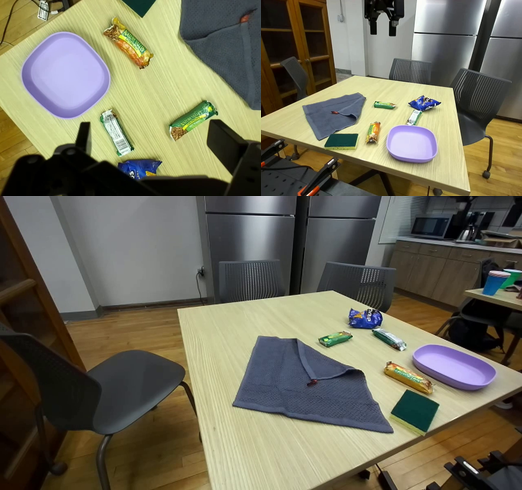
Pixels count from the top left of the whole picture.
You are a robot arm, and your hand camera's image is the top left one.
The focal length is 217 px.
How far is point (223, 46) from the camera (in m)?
0.505
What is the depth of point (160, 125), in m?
0.585
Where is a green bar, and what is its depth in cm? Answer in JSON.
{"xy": [193, 120], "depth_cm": 55.4}
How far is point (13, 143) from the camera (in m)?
1.407
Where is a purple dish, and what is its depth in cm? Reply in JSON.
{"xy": [69, 74], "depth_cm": 52.5}
